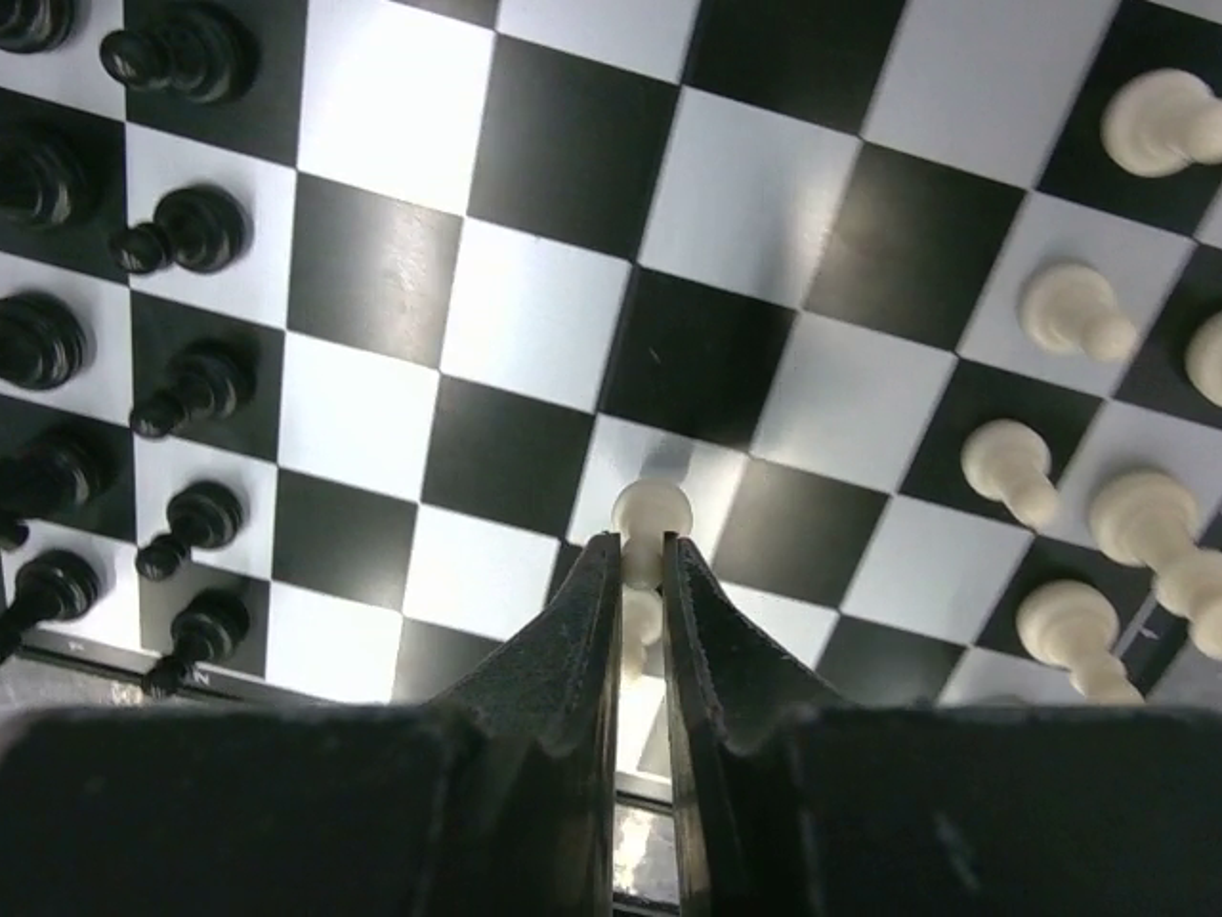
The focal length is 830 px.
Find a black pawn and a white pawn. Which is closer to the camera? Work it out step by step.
Black pawn: at (203, 507), depth ~ 17.7 cm
White pawn: at (1171, 128), depth ~ 12.4 cm
Comparison: 12.4 < 17.7
Closer: white pawn
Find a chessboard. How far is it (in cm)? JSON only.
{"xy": [648, 243], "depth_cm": 15.1}
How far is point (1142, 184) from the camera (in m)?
0.14
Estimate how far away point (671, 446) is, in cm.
16.9
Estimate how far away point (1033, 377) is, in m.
0.16
